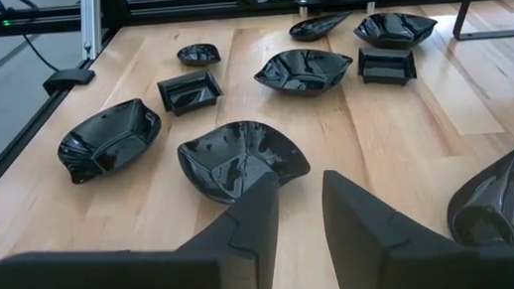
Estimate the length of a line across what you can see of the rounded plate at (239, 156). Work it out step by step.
Actual size: about 8.6 cm
Edge pixels: (189, 178), (290, 140)
Size in the image = sqrt((290 - 189)^2 + (178 - 140)^2) = 108 px
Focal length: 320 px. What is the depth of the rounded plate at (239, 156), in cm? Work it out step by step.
Distance from the camera = focal length * actual size / size in the image = 320 * 8.6 / 108 = 25.5 cm
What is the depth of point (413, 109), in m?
0.325
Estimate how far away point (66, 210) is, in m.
0.262
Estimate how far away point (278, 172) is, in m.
0.251
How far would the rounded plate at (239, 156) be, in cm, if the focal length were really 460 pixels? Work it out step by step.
Distance from the camera = focal length * actual size / size in the image = 460 * 8.6 / 108 = 36.6 cm
